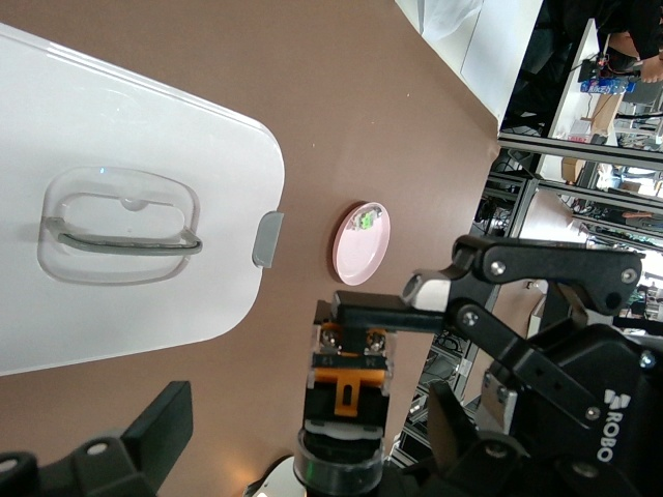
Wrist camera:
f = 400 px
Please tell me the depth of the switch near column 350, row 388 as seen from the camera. I'd say 15.6cm.
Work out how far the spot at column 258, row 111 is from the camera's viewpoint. Looks like 57.1cm.
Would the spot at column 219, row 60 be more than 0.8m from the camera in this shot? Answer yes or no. No
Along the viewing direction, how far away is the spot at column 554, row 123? Depth: 183.7cm.
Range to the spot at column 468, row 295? Its depth is about 17.2cm.
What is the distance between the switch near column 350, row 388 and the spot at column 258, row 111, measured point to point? Close to 50.0cm.
